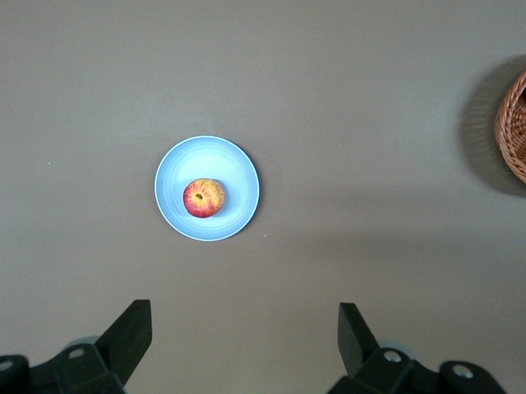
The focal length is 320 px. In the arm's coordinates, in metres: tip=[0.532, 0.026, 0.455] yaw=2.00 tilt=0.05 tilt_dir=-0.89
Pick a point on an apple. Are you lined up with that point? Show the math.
Apple: pixel (203, 194)
Where the gripper would land: (273, 208)
Error right in the image ≈ -0.120 m
Error up in the image ≈ 0.034 m
Image right, in the arm's axes = (cos(yaw), sin(yaw)) = (cos(2.00), sin(2.00)) = (-0.416, 0.909)
Image up, in the arm's axes = (-sin(yaw), cos(yaw)) = (-0.909, -0.416)
Move = error right × image right + error up × image up = -0.120 × (-0.416, 0.909) + 0.034 × (-0.909, -0.416) = (0.019, -0.123) m
New position = tip + move = (0.532, 0.026) + (0.019, -0.123) = (0.551, -0.097) m
Length of the move = √(0.019² + (-0.123)²) = 0.124 m
Lined up (within 0.02 m)? 0.124 ≥ 0.02, so no
